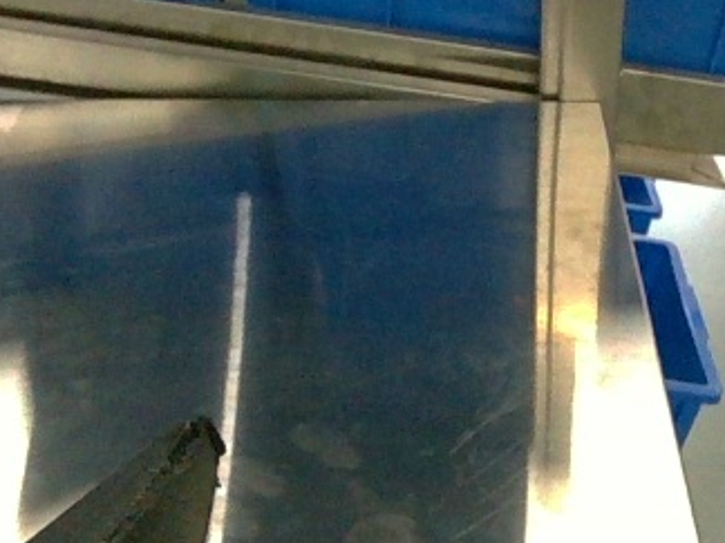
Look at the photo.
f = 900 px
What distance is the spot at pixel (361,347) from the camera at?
~46.3 centimetres
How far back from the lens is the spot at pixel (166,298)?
~51.5 centimetres
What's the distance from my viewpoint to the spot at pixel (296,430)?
~41.4 centimetres
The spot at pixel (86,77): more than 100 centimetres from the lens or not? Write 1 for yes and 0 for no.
0
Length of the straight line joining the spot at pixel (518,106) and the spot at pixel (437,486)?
~42.3 centimetres
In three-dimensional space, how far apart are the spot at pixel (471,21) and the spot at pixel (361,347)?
~42.3 centimetres
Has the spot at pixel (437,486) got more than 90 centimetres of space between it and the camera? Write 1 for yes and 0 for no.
0
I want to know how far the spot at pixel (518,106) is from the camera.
~72.2 centimetres
